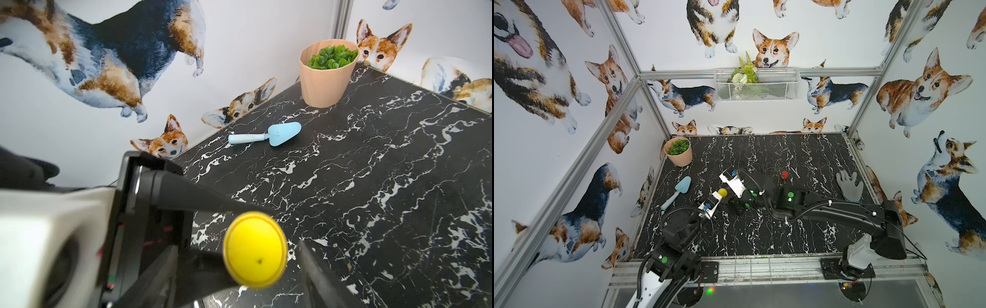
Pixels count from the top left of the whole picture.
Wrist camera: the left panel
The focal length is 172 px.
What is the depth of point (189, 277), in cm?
10.6
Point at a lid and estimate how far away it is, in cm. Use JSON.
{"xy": [255, 249], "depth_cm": 8.6}
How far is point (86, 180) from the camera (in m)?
0.501
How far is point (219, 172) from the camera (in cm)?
46.7
